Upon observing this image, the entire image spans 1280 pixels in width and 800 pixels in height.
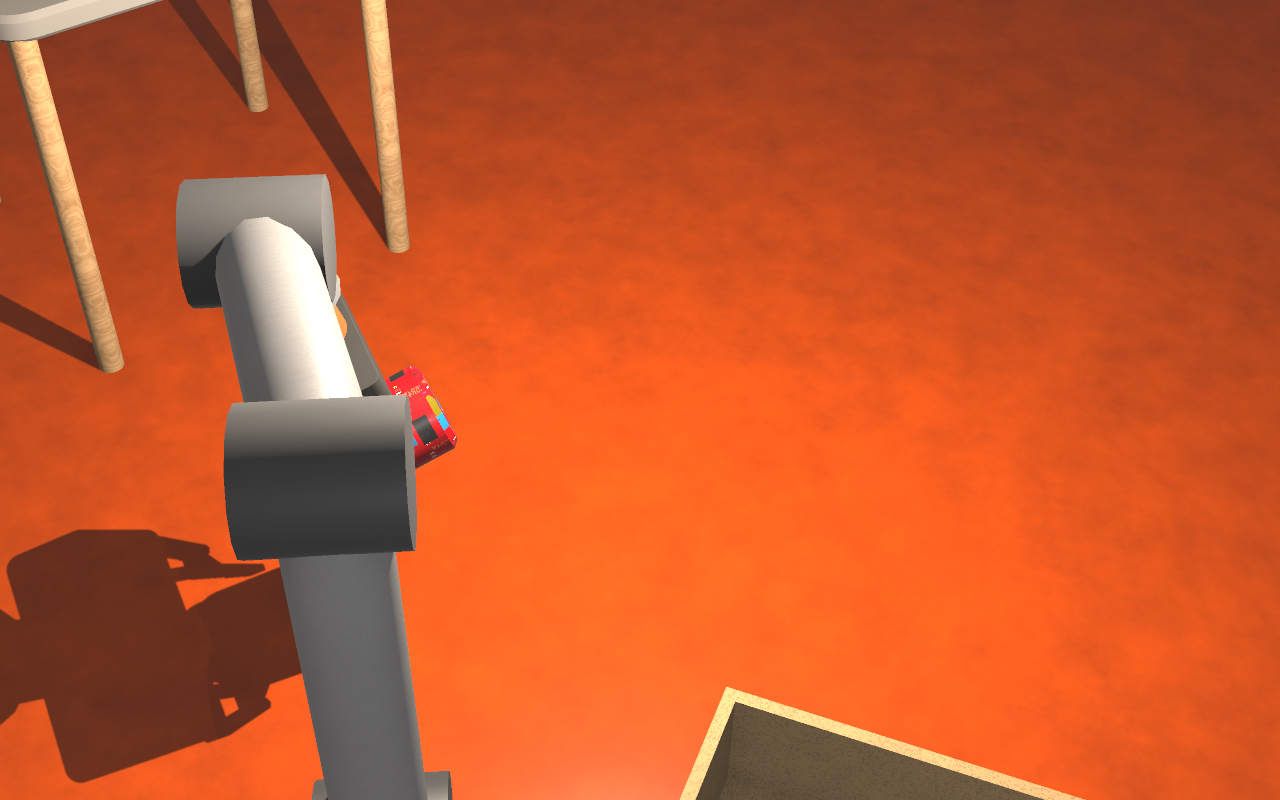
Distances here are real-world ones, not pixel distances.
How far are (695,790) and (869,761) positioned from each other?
160mm

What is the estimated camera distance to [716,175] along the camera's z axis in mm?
2159

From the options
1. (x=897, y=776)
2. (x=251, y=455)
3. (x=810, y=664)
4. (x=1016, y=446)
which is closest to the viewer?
(x=251, y=455)

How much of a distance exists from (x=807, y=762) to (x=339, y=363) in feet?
2.010

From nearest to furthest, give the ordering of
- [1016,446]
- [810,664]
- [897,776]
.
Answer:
[897,776] < [810,664] < [1016,446]

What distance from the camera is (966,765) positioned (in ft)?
4.461

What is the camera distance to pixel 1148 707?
1552 millimetres

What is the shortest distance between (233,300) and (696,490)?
2.409 feet

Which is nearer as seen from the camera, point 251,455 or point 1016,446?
point 251,455

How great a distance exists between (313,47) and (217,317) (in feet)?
1.973

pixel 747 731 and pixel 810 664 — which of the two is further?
pixel 810 664

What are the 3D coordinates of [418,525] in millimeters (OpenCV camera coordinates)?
(-232, 131, 1701)

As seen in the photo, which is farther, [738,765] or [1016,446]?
[1016,446]

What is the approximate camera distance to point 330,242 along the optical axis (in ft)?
4.056

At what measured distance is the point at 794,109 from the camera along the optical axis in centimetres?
227.5

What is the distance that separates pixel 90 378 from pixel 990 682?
1048mm

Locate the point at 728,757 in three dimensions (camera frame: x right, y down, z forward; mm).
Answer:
(79, 320, 1454)

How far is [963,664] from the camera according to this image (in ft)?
5.198

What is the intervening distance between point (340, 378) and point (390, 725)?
0.257m

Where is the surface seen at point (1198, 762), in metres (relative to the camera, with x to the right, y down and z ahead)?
(0.518, 0.336, 1.508)

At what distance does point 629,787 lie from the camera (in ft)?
4.845

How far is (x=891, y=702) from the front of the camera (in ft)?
5.086

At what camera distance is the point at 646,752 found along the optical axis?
150.4 cm
